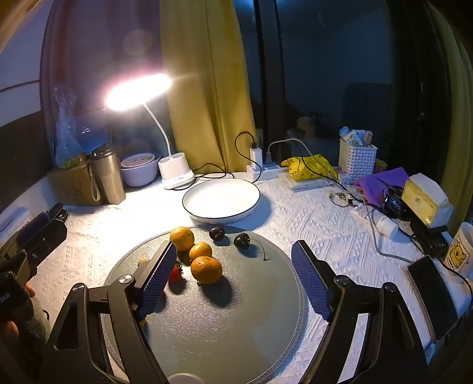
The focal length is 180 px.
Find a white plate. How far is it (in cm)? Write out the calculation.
Location: (220, 200)
Edge pixels: (182, 201), (258, 201)
Apparent size = 258 - 182 = 76 px
Actual size ~ 17.3 cm
Distance from the camera = focal length * actual size / apparent size = 180 * 17.3 / 76 = 41.0 cm
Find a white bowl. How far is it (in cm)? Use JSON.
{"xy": [137, 176], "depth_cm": 50.2}
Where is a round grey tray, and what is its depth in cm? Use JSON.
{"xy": [235, 330], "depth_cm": 17.7}
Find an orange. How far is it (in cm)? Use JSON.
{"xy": [201, 248], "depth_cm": 26.8}
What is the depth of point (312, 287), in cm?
7.8
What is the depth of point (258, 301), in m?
0.211
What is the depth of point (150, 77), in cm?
32.0
